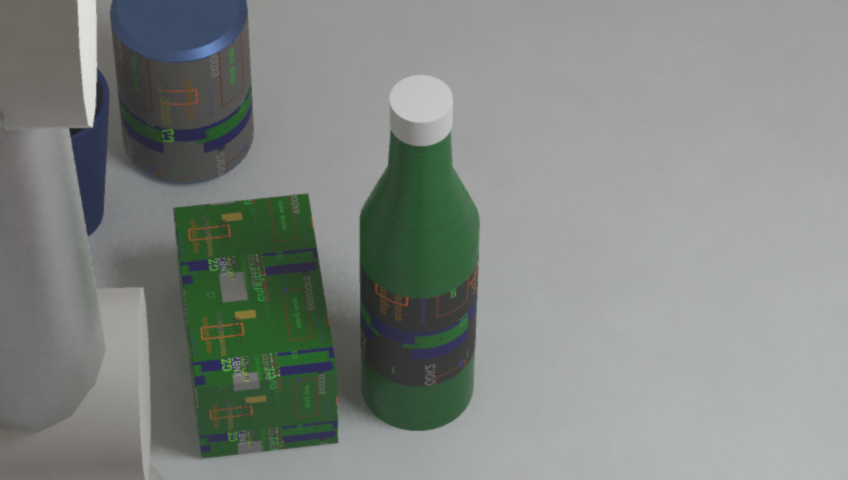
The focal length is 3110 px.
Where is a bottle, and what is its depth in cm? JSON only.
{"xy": [418, 269], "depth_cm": 152.6}
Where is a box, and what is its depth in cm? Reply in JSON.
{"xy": [256, 326], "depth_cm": 159.5}
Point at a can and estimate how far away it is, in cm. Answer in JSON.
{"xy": [183, 86], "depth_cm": 166.8}
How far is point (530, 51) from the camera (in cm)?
180.2
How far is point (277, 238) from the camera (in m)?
1.631
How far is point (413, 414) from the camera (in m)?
1.622
